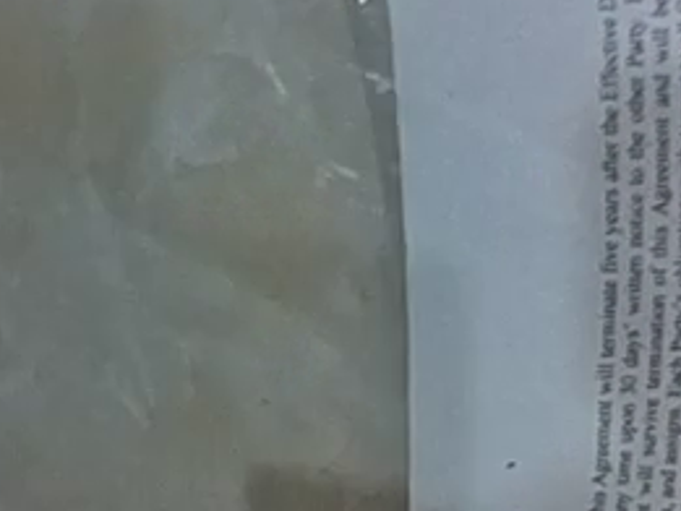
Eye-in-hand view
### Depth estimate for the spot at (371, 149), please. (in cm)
Approx. 16.1 cm.

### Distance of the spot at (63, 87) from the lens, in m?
Approx. 0.173 m.

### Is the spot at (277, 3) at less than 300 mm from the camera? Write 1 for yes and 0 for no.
1

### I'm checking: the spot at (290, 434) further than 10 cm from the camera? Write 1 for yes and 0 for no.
1

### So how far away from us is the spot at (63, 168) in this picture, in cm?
Approx. 17.6 cm.

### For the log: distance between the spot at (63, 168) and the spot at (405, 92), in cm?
Approx. 7.6 cm.

